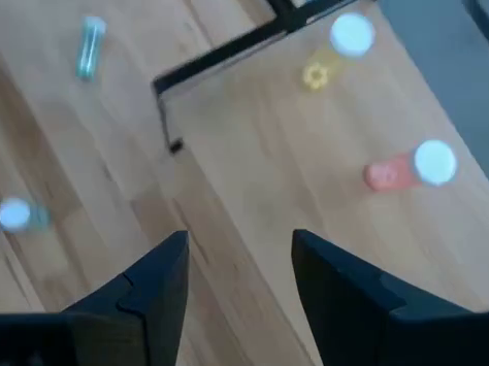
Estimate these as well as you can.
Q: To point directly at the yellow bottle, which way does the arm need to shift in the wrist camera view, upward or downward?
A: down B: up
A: B
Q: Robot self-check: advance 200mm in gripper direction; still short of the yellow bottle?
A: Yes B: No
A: B
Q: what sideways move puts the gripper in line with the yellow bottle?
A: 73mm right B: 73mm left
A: A
